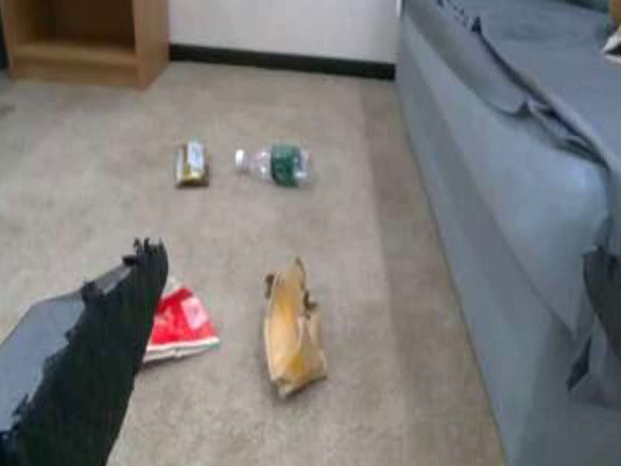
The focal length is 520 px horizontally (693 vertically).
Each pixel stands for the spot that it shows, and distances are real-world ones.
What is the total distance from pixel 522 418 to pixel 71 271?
71.8 centimetres

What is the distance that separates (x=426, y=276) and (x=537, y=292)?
0.418m

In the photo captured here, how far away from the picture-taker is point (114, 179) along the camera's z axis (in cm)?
115.4

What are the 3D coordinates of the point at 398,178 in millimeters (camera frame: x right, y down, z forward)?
(218, -99, 1266)

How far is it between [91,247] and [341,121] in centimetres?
82.2

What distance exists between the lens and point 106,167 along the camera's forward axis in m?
1.198

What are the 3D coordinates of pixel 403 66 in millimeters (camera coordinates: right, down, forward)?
(285, -378, 1570)

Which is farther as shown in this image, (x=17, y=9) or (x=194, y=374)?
(x=17, y=9)

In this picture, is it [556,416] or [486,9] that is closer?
[556,416]

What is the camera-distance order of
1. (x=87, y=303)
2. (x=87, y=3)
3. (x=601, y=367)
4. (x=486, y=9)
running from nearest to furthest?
(x=87, y=303) < (x=601, y=367) < (x=486, y=9) < (x=87, y=3)

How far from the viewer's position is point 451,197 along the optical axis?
92.6 centimetres

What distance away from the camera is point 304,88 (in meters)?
1.776

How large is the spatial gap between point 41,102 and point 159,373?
3.421 feet

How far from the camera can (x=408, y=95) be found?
4.714 feet

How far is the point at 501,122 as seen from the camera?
61.7 centimetres

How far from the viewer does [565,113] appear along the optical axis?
1.736 ft

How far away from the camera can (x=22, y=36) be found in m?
1.653

